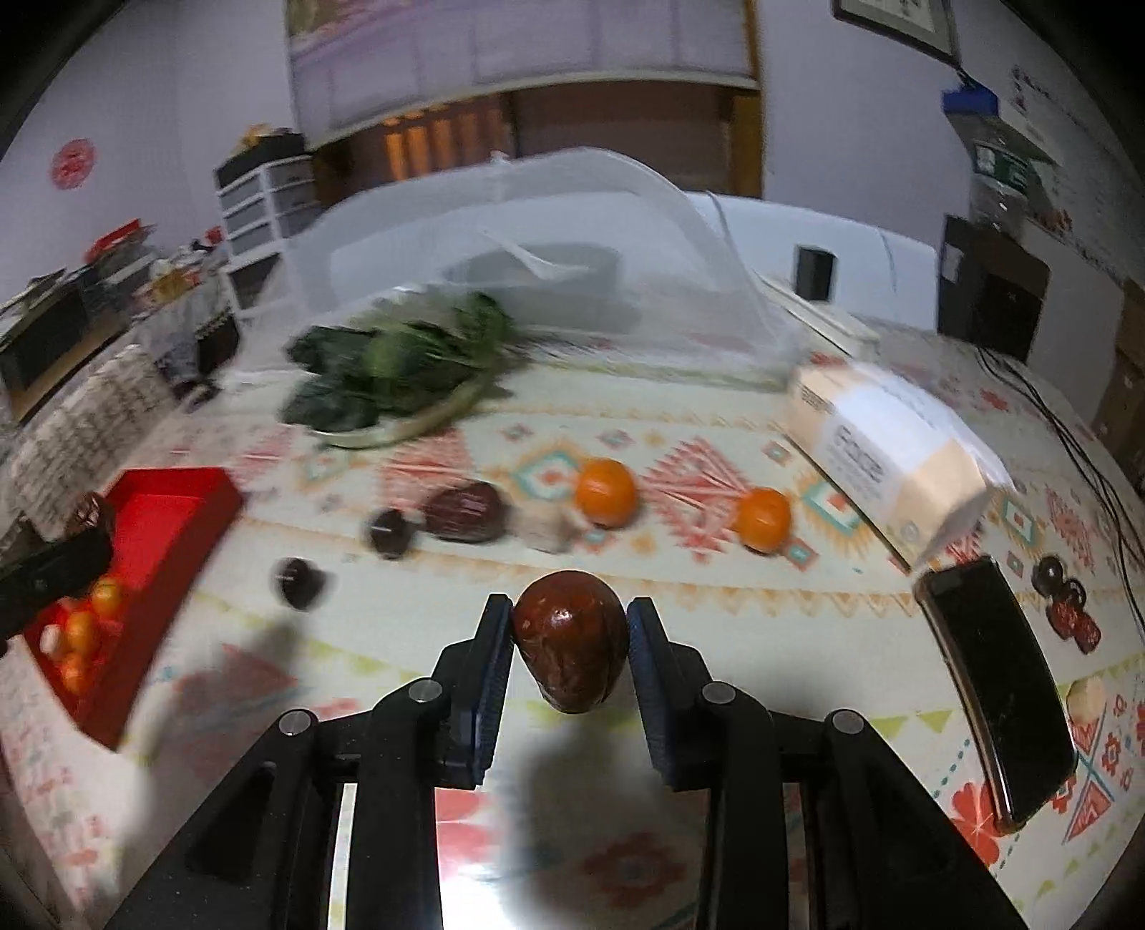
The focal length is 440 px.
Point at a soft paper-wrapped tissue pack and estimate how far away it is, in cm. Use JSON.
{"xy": [896, 450], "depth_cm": 18.9}
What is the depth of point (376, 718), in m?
0.066
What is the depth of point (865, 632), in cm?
17.4
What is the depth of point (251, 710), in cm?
16.4
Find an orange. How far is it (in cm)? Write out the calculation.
Pixel: (606, 488)
Endpoints: (597, 525), (618, 462)
Apparent span = sqrt((618 - 597)^2 + (525 - 462)^2) = 66 px
True span ≈ 3.5 cm
Depth = focal length * true span / apparent span = 440 * 3.5 / 66 = 23.3 cm
